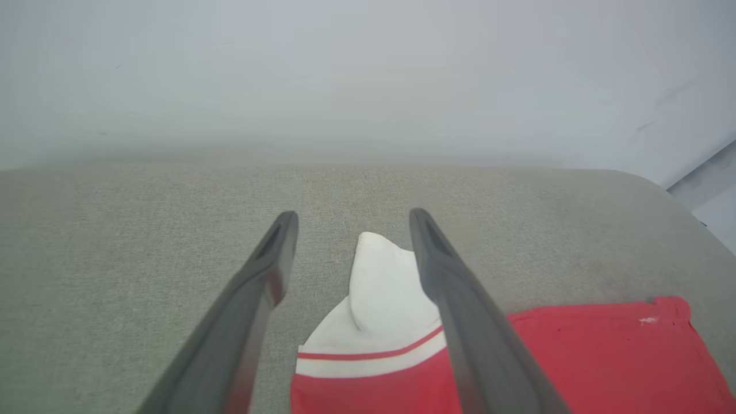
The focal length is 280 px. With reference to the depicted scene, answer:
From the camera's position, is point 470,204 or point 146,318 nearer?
point 146,318

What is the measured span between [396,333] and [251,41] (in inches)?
15.28

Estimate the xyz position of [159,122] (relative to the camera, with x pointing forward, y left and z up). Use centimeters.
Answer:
(43.1, 32.0, 11.4)

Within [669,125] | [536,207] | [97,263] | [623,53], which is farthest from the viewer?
[669,125]

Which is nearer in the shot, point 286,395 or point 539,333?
point 286,395

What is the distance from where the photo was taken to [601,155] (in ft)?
2.16

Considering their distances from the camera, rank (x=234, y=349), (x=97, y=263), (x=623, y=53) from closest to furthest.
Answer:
(x=234, y=349), (x=97, y=263), (x=623, y=53)

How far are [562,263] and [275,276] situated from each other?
0.36m

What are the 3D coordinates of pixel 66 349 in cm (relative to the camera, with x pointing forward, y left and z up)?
(18.0, 20.6, -10.6)

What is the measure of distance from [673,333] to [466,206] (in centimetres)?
25.9

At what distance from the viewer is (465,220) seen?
34.2 cm

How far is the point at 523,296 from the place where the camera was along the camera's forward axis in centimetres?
28.0

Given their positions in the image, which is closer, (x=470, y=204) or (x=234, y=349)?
(x=234, y=349)

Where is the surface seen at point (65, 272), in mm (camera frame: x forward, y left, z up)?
(215, 242, -62)

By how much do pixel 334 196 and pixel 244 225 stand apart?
0.10 metres

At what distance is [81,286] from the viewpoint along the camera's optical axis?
0.21 m

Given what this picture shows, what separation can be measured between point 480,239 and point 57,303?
0.39m

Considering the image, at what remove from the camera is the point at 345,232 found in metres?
0.29

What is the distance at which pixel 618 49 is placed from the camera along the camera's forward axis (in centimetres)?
46.0

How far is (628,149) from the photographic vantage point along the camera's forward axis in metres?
0.66

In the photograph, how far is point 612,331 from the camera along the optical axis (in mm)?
268

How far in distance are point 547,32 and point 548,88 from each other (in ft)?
0.34

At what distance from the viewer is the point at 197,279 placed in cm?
23.2
